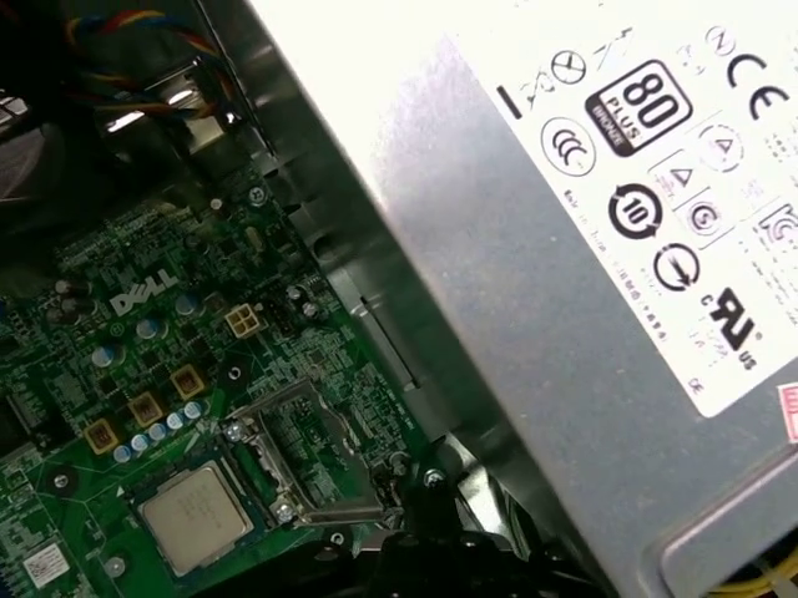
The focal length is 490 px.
Q: Which sits closer to the frame's right border: the cpu or the silver power supply?
(A) the silver power supply
(B) the cpu
A: (A)
Q: Sorting items by how far they are from the camera, closest first, does the cpu come after the silver power supply?
(A) yes
(B) no
A: (A)
Q: Were the wrist camera rolled upside down about its lens axis, would the cpu show up to the right or left of the silver power supply?
(A) right
(B) left
A: (A)
Q: Reading the image line by line, starting at the top like a page of text, which of the cpu or the silver power supply comes later?
(A) the silver power supply
(B) the cpu
A: (B)
Q: If the cpu and the silver power supply were lined up directly in front of the lens without changing how far each is from it, which would be at least partly hidden, the cpu or the silver power supply?
(A) the cpu
(B) the silver power supply
A: (A)
